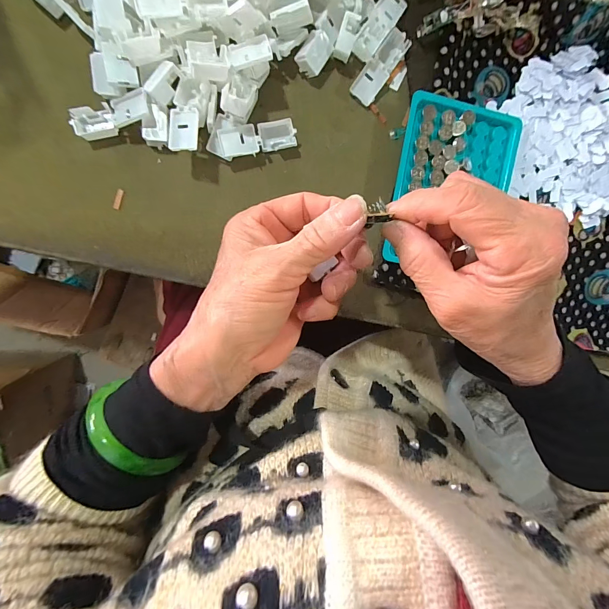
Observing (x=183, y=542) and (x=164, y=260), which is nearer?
(x=183, y=542)

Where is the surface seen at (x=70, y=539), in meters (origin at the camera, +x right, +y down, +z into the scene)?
(-0.144, 0.144, 0.200)

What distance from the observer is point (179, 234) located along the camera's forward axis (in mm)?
249

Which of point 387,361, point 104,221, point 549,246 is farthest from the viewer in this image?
point 387,361

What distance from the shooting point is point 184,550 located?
0.151m

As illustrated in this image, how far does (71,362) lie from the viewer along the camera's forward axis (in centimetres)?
86.5

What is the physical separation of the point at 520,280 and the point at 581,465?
174mm

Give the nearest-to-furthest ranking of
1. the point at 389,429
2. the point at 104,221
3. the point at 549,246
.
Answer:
the point at 549,246 → the point at 389,429 → the point at 104,221

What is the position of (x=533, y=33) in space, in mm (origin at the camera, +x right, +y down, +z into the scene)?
(183, -216, 260)

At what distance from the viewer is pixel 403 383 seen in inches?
14.68

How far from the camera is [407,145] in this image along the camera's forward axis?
0.828ft

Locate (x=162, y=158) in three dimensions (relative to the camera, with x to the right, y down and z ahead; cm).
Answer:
(-10.5, -10.9, 24.2)

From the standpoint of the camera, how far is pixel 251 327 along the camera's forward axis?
16.7 cm

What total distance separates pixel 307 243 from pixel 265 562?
0.141 metres

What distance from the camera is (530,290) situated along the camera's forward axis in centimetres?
15.0

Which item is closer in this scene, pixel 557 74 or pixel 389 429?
pixel 389 429

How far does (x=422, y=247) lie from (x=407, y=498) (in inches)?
4.58

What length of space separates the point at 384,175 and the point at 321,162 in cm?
5.3

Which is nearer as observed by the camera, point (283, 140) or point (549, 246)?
point (549, 246)

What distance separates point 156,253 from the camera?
0.248m

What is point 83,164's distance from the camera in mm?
237

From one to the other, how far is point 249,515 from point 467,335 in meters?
0.142
